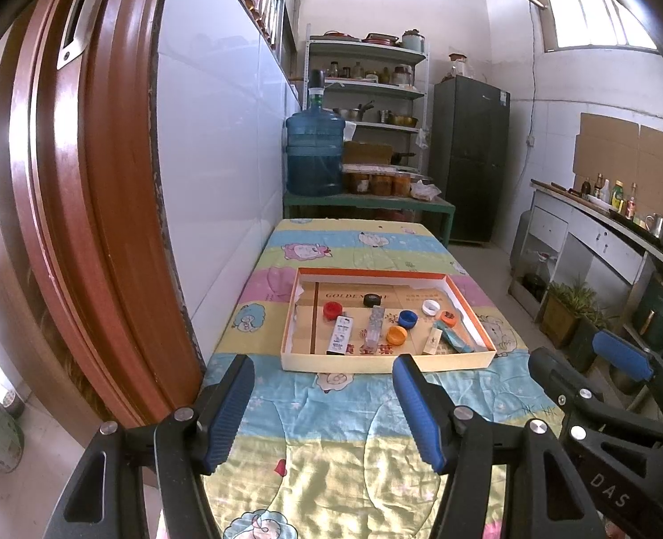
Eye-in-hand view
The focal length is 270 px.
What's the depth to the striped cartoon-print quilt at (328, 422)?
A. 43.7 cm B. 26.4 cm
B. 26.4 cm
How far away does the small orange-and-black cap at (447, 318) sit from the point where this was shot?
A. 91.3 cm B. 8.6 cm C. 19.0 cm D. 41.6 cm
D. 41.6 cm
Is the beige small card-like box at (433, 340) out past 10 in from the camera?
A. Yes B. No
A. Yes
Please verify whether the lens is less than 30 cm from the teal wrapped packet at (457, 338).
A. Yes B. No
B. No
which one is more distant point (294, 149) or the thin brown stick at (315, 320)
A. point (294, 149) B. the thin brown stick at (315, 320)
A. point (294, 149)
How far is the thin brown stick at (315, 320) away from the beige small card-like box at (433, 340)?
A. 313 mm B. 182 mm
B. 182 mm
